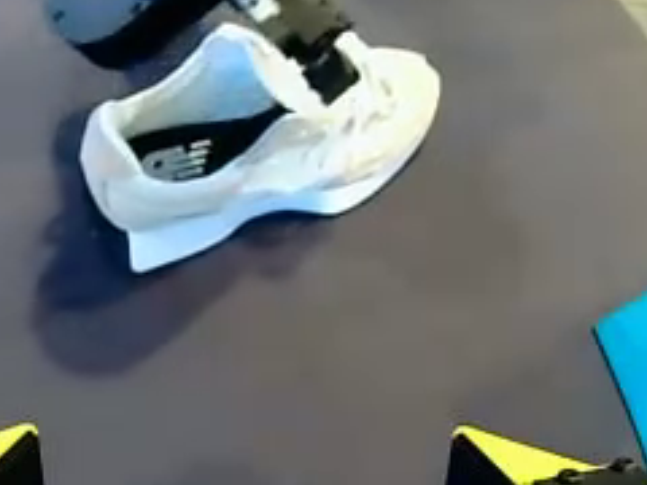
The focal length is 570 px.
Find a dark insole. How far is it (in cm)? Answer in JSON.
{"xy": [195, 149], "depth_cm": 39.8}
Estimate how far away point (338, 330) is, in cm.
39.1
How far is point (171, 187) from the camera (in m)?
0.339
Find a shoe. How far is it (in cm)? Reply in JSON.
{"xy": [171, 200], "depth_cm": 34.5}
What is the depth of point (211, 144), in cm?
40.0
